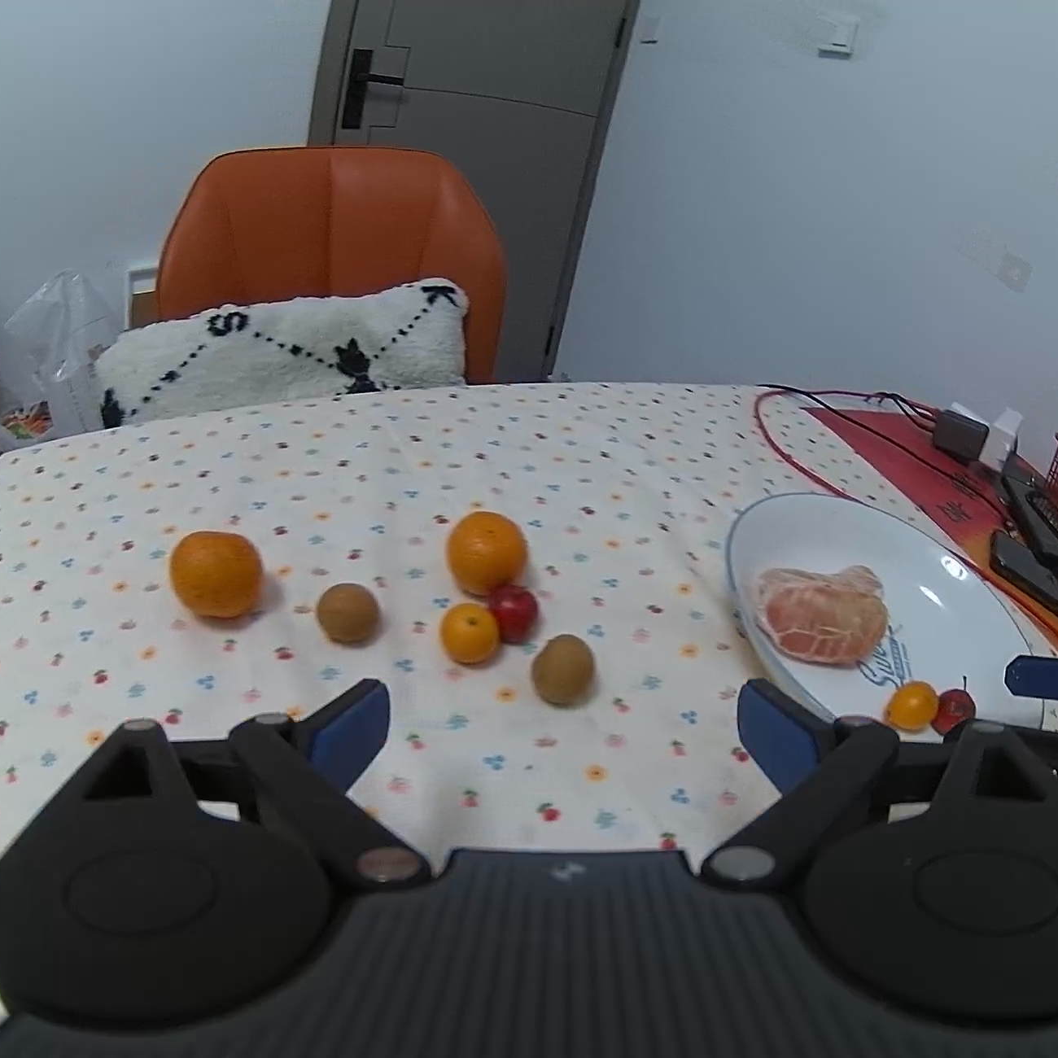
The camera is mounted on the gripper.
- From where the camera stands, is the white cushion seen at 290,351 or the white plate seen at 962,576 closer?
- The white plate is the nearer one.
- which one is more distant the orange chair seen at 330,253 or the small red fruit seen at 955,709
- The orange chair is more distant.
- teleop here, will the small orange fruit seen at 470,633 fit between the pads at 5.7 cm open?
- yes
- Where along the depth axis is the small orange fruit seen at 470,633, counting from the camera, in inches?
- 10 in or so.
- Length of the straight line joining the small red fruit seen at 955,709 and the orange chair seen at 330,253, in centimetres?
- Just about 86 cm.
